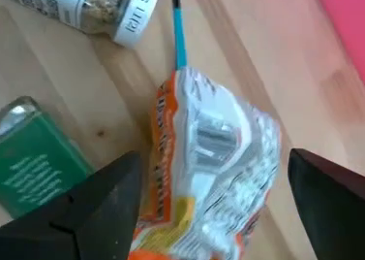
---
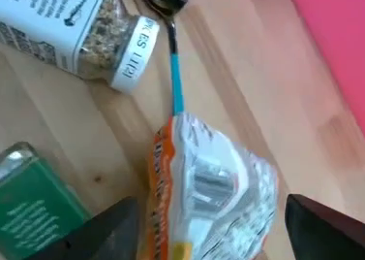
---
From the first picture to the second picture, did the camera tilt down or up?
up
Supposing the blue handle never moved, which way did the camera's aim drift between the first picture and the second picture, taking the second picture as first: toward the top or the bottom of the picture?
the bottom
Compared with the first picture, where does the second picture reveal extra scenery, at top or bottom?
top
